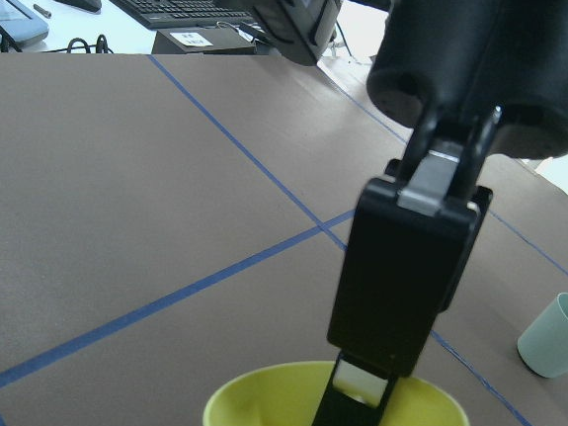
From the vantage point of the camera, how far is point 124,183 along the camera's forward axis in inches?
19.31

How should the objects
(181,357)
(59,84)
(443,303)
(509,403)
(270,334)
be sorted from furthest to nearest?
(59,84), (509,403), (270,334), (181,357), (443,303)

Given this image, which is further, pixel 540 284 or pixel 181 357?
pixel 540 284

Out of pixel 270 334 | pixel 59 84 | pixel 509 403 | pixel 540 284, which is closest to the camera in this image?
pixel 270 334

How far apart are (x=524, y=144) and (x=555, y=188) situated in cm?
111.6

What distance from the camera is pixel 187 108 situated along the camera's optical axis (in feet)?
2.15

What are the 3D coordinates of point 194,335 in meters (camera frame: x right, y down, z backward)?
(-0.077, 0.105, -0.389)

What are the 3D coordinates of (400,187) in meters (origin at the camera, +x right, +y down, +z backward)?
(0.036, -0.008, -0.143)

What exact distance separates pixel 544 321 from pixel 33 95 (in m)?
0.65

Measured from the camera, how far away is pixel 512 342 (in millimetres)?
575

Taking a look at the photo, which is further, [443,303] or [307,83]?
[307,83]

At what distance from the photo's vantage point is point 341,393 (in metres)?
0.15

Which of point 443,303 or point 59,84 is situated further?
point 59,84

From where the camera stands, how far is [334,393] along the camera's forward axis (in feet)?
0.50

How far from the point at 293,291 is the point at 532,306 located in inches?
15.70

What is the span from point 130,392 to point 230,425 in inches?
8.37

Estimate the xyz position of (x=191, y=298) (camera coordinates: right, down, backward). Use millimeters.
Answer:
(-85, 77, -417)

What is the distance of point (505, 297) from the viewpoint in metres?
0.65

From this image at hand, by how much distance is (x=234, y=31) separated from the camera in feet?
3.72

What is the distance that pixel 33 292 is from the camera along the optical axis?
1.171ft

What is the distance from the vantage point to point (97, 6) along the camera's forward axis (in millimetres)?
984

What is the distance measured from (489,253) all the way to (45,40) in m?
0.84
